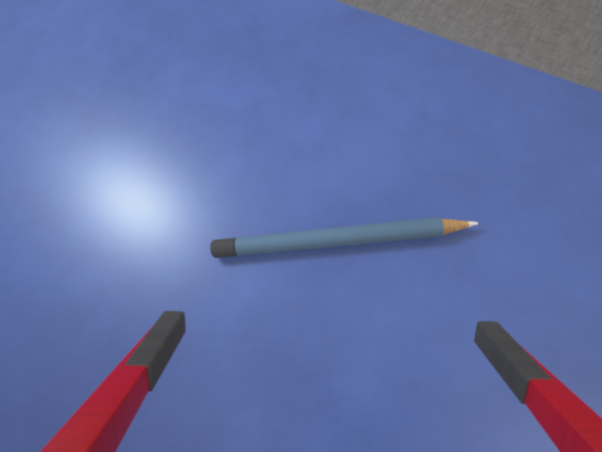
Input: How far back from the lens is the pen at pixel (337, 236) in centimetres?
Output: 20.5 centimeters.
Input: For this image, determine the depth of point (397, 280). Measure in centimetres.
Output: 20.2 centimeters.
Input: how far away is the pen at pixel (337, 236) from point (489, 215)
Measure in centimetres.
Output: 8.6 centimeters.
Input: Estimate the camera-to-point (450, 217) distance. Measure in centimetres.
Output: 21.1 centimeters.
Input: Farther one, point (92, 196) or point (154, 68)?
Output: Point (154, 68).
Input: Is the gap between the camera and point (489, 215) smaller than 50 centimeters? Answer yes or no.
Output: Yes.
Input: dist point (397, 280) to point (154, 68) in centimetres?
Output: 23.8 centimeters.
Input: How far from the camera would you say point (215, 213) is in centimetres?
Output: 23.3 centimeters.
